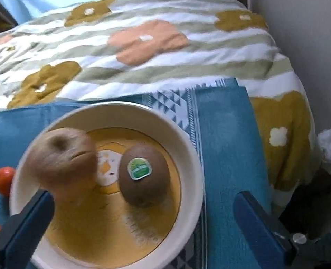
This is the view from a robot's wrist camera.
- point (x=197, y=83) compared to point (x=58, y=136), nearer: Point (x=58, y=136).
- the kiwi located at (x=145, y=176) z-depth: 17.8 cm.
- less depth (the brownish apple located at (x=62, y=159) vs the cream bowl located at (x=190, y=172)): The brownish apple.
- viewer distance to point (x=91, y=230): 18.7 cm.
